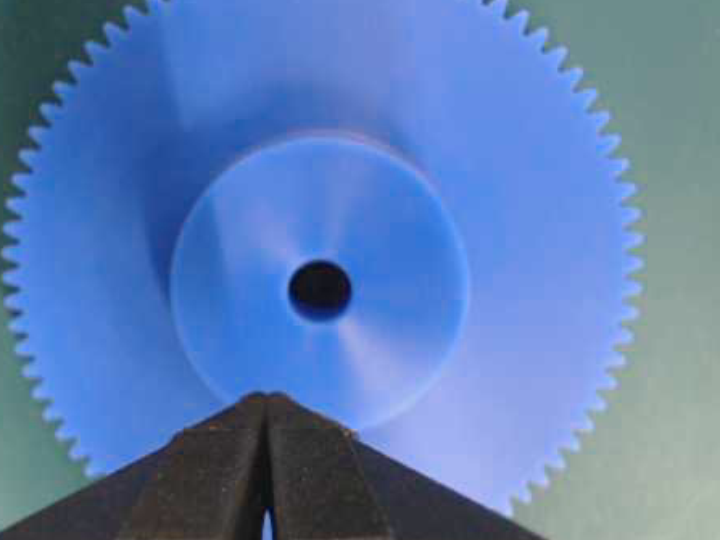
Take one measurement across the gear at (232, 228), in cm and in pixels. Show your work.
Physical size ≈ 12.8 cm
Edge pixels: (10, 209), (640, 265)
Size in pixels = √((640 - 10)² + (265 - 209)²) = 632 px
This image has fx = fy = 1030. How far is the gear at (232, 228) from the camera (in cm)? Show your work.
Depth = focal length × physical size / size in pixels = 1030 × 12.8 / 632 = 20.9 cm
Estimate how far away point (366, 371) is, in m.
0.20
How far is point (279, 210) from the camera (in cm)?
19.8
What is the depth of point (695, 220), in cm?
21.9
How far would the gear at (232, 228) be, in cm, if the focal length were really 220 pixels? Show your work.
Depth = focal length × physical size / size in pixels = 220 × 12.8 / 632 = 4.5 cm
